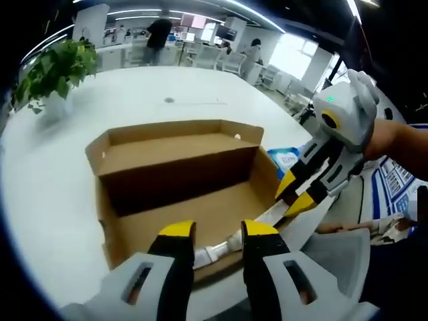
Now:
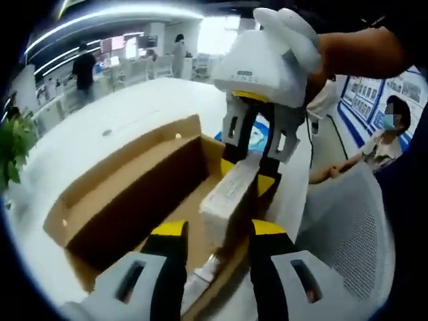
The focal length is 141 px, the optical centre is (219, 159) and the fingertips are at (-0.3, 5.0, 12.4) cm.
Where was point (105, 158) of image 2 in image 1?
[160, 122]
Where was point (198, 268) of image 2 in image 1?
[210, 246]
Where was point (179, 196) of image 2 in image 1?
[212, 187]
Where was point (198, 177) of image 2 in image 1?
[238, 178]
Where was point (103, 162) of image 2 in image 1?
[158, 125]
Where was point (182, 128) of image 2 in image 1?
[245, 132]
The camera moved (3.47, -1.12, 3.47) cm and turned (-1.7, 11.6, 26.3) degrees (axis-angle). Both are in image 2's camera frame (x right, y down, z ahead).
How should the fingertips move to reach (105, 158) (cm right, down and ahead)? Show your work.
Match in image 1: (160, 122)
Lens distortion: too large to triangulate
Depth ≈ 23.0 cm
Right of the camera ≈ -24.4 cm
Down from the camera ≈ -0.2 cm
Offset = (right, down, depth) - fingertips = (-24.4, -0.2, 23.0) - (-0.3, 5.0, 12.4) = (-24.1, -5.2, 10.6) cm
Is that point where the fingertips would close? no
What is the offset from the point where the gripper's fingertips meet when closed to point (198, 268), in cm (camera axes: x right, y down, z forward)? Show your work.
Match in image 1: (210, 246)
Lens distortion: too large to triangulate
Depth ≈ 14.1 cm
Right of the camera ≈ -2.6 cm
Down from the camera ≈ 14.2 cm
Offset = (right, down, depth) - fingertips = (-2.6, 14.2, 14.1) - (-0.3, 5.0, 12.4) = (-2.3, 9.2, 1.7) cm
Is that point where the fingertips would close? no
